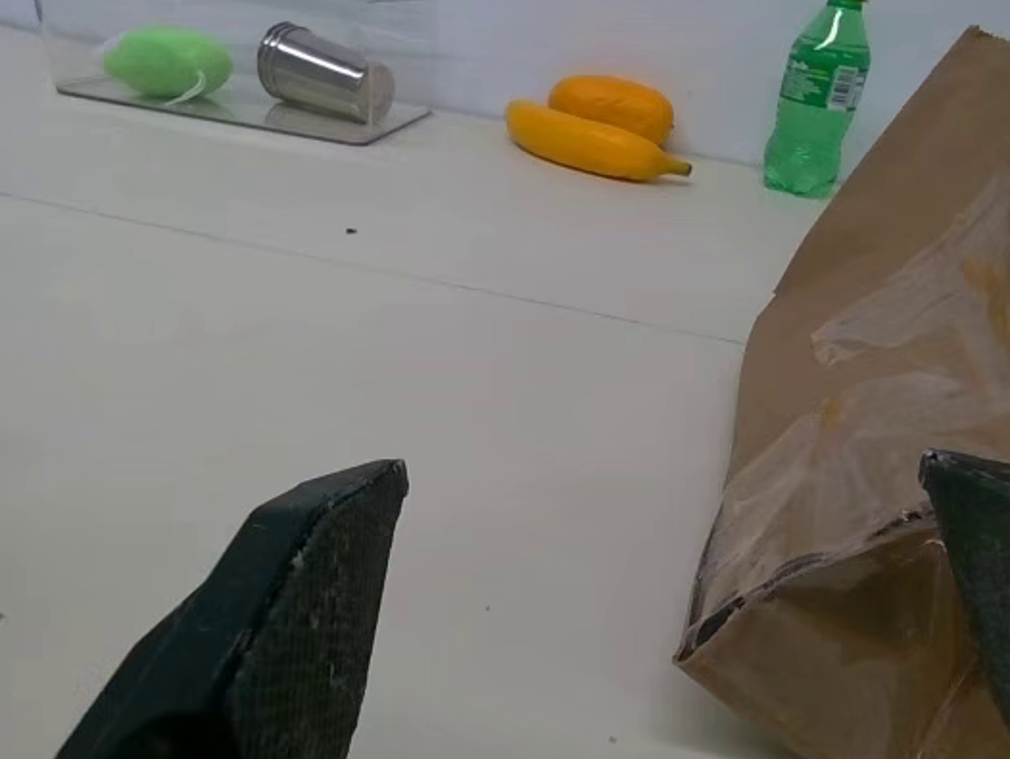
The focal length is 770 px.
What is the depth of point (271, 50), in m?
0.58
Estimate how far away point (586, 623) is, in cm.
18.5
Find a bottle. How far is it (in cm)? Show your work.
Position in the image: (828, 62)
Opposite edges: (785, 71), (861, 90)
Apparent span = √((861 − 785)² + (90 − 71)²) = 78 px
Actual span ≈ 6.0 cm
Distance from the camera = focal length × actual span ÷ apparent span = 770 × 6.0 ÷ 78 = 59.2 cm
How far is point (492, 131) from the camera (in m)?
0.66
